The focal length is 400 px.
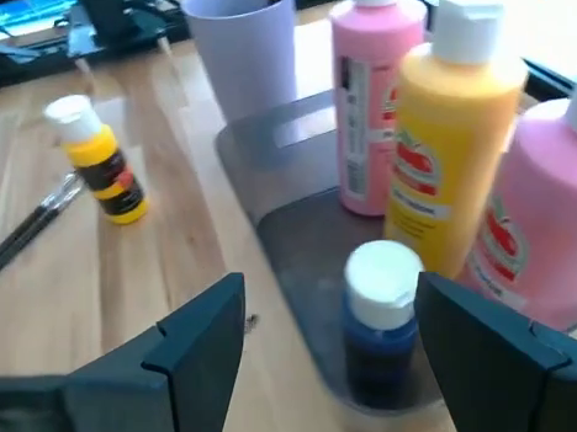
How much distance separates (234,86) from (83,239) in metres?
0.17

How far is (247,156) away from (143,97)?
24.6cm

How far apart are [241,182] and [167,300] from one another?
0.09 metres

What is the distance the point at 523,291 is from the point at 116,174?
0.851 ft

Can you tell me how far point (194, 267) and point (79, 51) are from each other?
0.38 meters

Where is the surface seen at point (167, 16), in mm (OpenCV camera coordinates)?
(-165, -273, 547)

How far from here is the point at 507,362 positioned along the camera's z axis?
0.07 metres

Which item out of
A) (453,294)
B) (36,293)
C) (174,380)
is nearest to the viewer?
(174,380)

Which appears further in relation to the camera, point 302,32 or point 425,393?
point 302,32

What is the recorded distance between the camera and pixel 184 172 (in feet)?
1.16

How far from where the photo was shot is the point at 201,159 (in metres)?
0.36

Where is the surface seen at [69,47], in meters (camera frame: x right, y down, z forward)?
(-0.276, -0.213, 0.508)

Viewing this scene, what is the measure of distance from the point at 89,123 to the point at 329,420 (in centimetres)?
23.0

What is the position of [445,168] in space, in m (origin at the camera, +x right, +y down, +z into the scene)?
(0.067, -0.020, 0.167)

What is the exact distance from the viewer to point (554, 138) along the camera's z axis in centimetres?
11.5

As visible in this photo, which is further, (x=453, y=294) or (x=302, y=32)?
(x=302, y=32)

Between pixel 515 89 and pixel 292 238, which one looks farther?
pixel 292 238

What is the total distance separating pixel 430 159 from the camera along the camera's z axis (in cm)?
16.7

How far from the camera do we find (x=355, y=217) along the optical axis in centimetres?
29.0

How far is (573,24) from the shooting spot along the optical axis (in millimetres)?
456

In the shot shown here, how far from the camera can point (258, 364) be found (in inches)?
8.95

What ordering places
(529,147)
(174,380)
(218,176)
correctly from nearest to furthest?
(174,380), (529,147), (218,176)

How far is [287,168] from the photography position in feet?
0.94
